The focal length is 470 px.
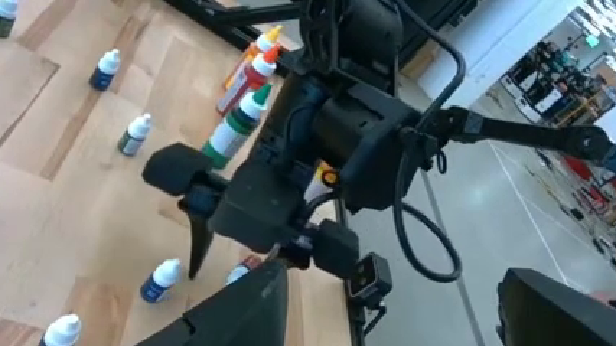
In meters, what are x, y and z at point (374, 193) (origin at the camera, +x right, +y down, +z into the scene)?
(0.045, 0.014, 0.308)

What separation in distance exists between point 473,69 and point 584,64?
5.429 feet

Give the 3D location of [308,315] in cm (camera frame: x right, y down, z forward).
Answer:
(0.1, 13.8, 45.0)

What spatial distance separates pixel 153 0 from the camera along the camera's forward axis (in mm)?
695

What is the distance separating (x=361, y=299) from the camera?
0.496 metres

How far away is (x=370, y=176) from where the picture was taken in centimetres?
29.9

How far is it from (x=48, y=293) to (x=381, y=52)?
283mm

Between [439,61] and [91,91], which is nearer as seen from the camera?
[91,91]

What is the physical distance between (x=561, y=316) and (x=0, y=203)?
1.283 ft

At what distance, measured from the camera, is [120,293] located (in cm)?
36.2

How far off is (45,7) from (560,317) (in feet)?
1.993

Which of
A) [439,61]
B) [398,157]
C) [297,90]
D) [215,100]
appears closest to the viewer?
[398,157]

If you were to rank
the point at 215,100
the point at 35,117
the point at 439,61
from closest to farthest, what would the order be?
the point at 35,117
the point at 215,100
the point at 439,61

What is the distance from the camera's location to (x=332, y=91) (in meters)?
0.323

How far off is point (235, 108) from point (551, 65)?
492.5cm

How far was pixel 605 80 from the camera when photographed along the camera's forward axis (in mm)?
4301

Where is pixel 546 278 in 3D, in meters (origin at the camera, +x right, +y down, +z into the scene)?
(0.049, 0.022, 0.090)

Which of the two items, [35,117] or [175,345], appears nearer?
[175,345]

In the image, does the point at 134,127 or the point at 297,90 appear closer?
the point at 297,90

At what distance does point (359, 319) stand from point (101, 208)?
0.269 metres

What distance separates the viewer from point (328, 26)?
0.310 meters

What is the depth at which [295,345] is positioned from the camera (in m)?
0.416

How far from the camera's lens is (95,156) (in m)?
0.443
